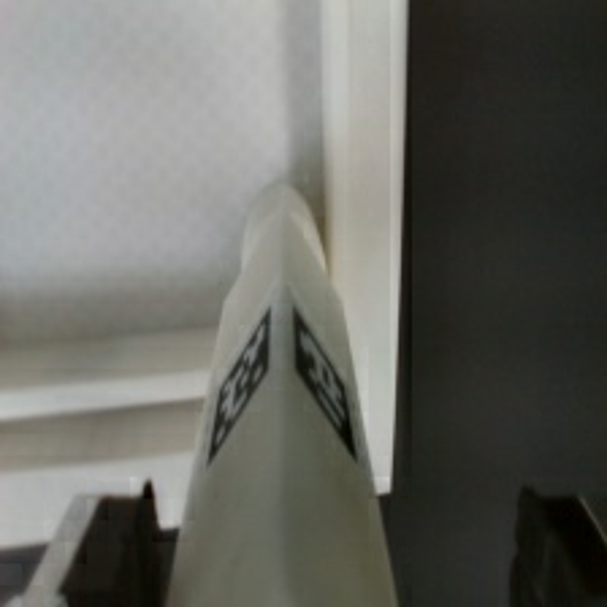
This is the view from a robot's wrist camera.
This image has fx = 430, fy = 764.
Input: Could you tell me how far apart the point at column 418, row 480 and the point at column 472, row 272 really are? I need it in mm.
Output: 68 millimeters.
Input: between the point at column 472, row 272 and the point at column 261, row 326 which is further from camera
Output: The point at column 472, row 272.
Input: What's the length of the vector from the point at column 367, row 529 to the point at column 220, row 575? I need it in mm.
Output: 32 millimeters.
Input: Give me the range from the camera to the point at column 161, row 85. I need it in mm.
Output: 171 millimeters.
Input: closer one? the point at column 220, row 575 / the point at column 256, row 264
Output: The point at column 220, row 575.
